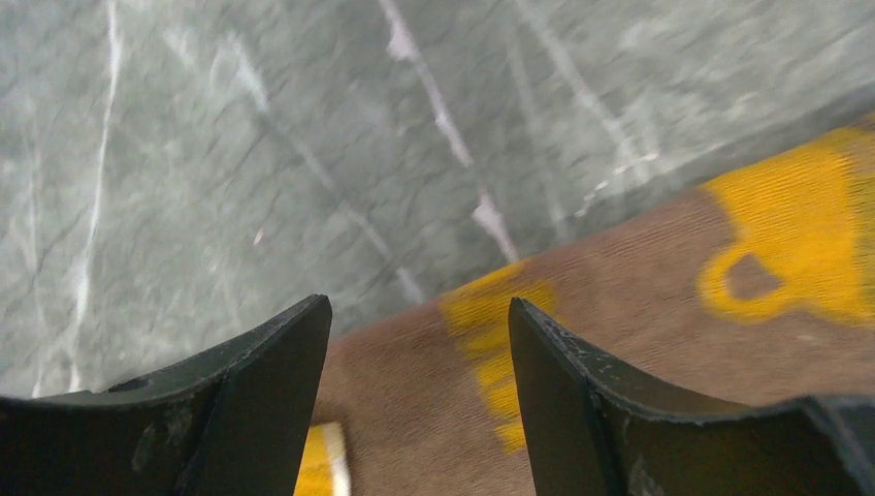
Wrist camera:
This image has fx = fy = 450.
How far are the gripper fingertips from the yellow printed motif seen at (794, 200), in metres? -> 0.137 metres
